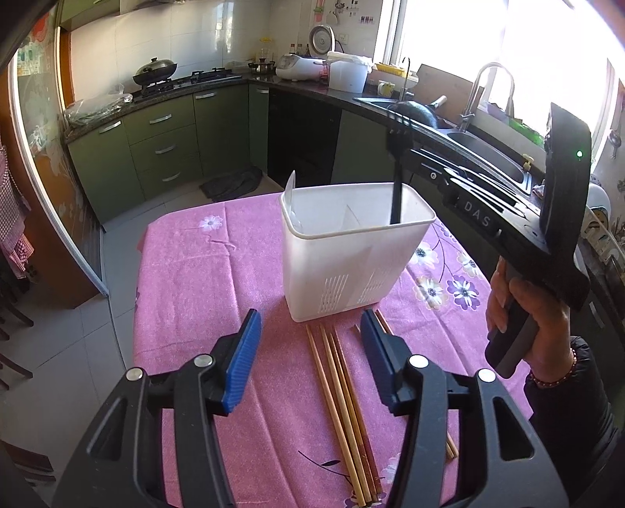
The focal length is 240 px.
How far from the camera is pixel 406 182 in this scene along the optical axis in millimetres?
825

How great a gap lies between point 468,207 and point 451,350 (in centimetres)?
25.4

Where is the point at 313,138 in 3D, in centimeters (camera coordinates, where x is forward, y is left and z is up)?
(112.1, -1.5, 60.2)

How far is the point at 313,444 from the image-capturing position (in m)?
0.20

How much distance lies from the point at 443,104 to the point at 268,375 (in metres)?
1.34

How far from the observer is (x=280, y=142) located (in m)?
1.36

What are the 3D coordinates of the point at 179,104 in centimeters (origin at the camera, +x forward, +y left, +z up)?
(110.9, 80.7, 94.2)

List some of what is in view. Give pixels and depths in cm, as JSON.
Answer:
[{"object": "pink floral tablecloth", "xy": [203, 266], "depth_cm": 33.8}]

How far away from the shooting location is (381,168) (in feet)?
2.94

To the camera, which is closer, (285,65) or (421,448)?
(421,448)

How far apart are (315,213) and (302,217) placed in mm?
14

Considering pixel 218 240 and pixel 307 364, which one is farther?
pixel 218 240

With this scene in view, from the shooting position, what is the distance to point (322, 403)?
0.23 meters

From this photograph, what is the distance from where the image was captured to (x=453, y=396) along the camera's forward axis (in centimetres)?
6.5

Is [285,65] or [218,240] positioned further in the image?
[285,65]

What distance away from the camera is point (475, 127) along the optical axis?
2.884 ft

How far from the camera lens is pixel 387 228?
0.629 ft

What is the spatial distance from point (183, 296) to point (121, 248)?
1.39m
